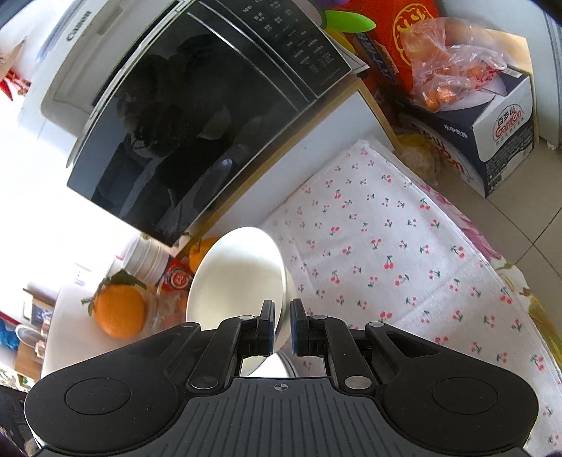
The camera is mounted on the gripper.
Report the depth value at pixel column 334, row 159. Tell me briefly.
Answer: Estimated at 46.4 centimeters.
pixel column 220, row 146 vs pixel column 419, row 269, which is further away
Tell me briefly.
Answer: My answer is pixel column 220, row 146.
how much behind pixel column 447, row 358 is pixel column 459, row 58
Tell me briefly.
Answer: Around 26.6 centimeters, I think.
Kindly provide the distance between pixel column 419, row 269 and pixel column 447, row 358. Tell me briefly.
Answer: Estimated: 23.7 centimeters.
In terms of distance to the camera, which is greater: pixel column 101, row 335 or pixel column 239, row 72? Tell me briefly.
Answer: It's pixel column 101, row 335.
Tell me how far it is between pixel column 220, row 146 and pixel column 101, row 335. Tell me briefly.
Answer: approx 40.7 centimeters
